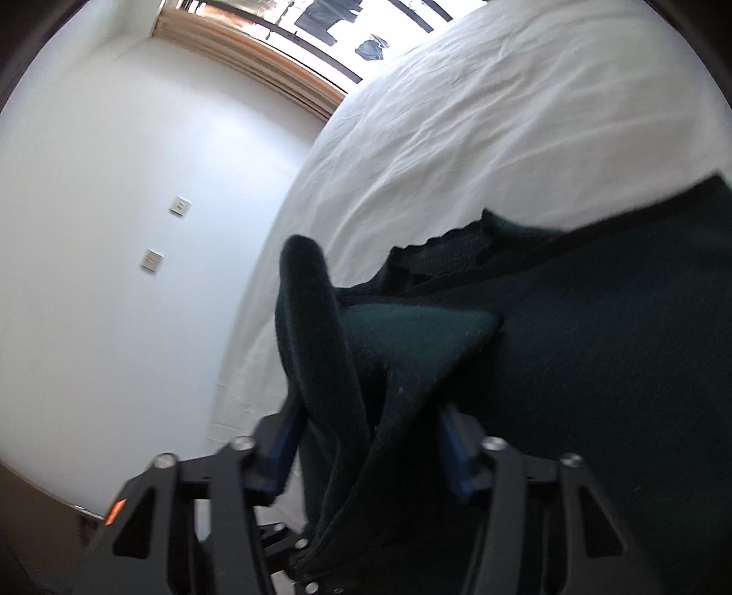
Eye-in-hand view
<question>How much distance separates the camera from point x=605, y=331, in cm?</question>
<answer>9.6 centimeters</answer>
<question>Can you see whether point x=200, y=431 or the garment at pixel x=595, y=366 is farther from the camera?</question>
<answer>point x=200, y=431</answer>
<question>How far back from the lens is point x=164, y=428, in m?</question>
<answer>1.035 meters</answer>
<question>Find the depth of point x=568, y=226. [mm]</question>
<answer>145 millimeters</answer>
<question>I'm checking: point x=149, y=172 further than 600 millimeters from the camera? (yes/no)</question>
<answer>yes</answer>
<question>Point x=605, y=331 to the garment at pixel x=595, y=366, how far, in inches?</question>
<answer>0.7 inches</answer>
